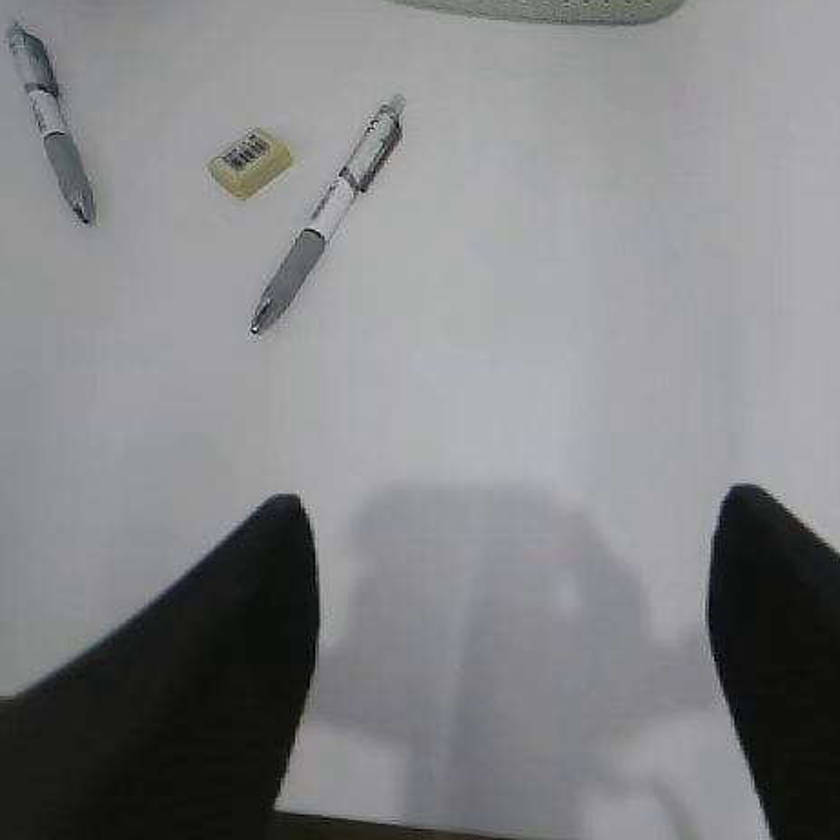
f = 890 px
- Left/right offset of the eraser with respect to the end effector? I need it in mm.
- Approximately 116 mm left.
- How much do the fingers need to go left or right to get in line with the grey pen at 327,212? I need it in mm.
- 80 mm left to line up with the grey pen at 327,212.
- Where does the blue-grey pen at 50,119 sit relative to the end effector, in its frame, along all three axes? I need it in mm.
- The fingertips need to go 215 mm left, 4 mm up and 345 mm forward.
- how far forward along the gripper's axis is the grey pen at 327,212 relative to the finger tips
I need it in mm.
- It's 300 mm.
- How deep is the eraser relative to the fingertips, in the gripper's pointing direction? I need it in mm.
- About 321 mm along the axis.
